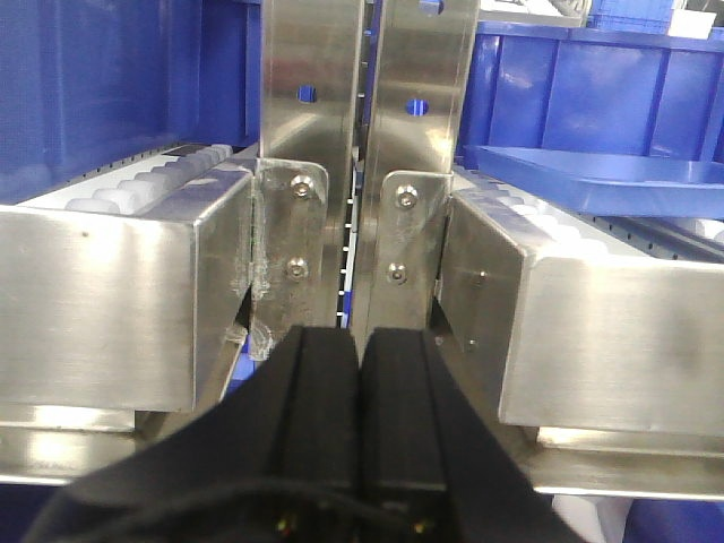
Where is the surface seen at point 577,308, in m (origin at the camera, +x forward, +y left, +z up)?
(0.198, -0.080, -0.022)

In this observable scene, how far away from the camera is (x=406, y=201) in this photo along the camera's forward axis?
0.312 meters

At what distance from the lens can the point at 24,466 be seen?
23.5cm

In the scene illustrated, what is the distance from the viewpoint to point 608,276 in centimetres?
19.5

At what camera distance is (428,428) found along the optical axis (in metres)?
0.082

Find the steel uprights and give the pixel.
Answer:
[311, 147]

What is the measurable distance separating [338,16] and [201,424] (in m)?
0.243

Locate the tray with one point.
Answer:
(600, 181)

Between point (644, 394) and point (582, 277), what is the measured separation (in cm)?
5.3

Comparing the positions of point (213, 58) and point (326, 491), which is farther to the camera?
point (213, 58)

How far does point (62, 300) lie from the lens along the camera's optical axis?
186mm

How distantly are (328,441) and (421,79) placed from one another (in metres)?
0.252

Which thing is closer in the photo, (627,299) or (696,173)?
(627,299)

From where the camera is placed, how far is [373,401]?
0.087m

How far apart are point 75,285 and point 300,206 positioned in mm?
138

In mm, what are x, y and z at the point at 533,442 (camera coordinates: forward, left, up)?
(254, -83, -89)

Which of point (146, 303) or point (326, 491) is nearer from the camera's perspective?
point (326, 491)

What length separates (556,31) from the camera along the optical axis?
645 millimetres

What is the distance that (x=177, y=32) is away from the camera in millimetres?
528
